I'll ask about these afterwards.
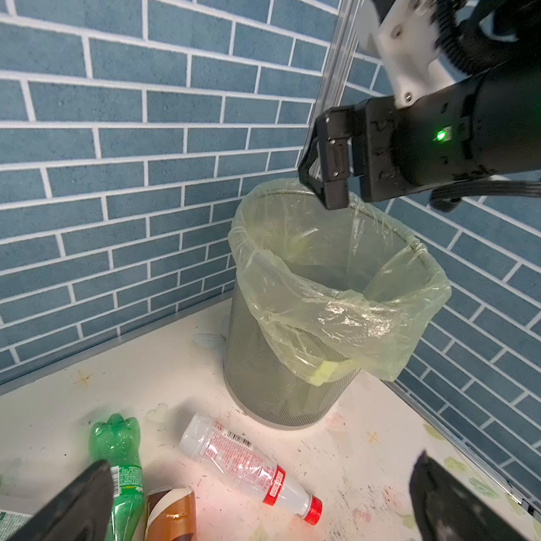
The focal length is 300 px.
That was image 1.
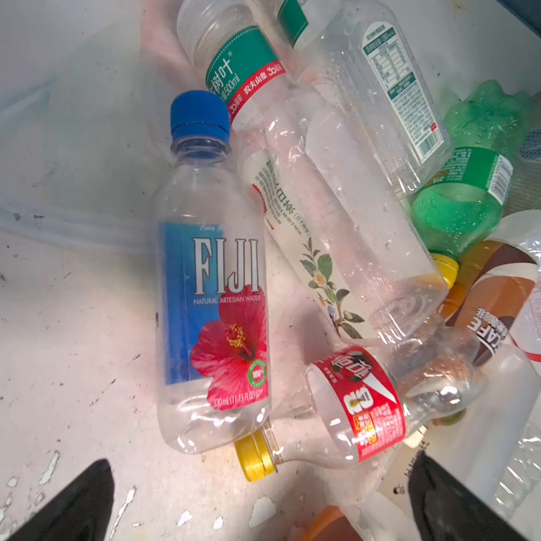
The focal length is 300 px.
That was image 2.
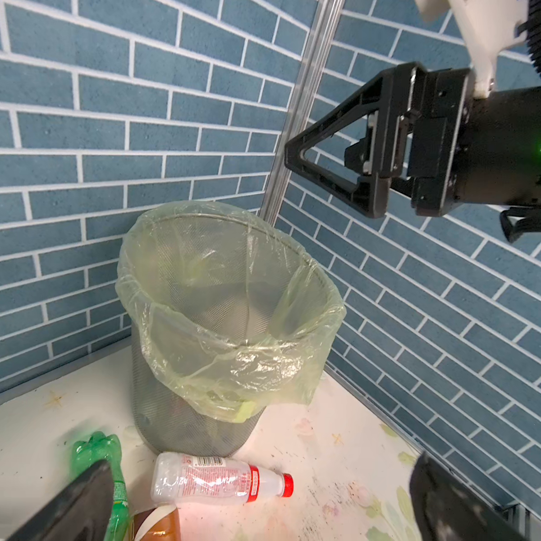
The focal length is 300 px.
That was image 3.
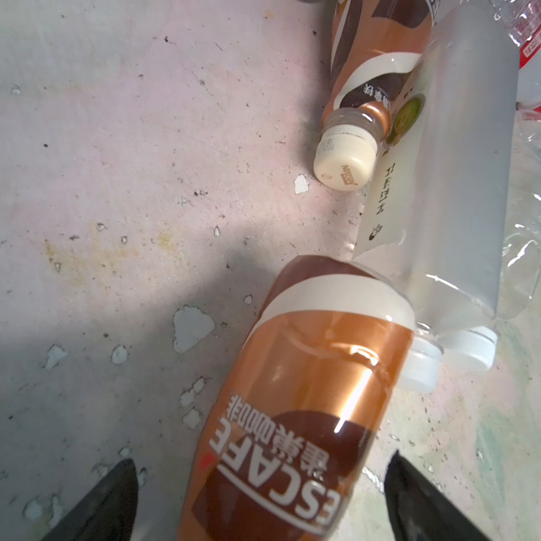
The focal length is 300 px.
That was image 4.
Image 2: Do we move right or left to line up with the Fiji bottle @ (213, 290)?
left
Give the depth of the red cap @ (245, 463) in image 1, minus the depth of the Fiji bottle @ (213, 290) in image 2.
10.3 inches
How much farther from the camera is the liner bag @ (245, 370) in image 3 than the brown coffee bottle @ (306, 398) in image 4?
7.0 inches
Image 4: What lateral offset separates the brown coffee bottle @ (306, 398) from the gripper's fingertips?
0.6 inches right
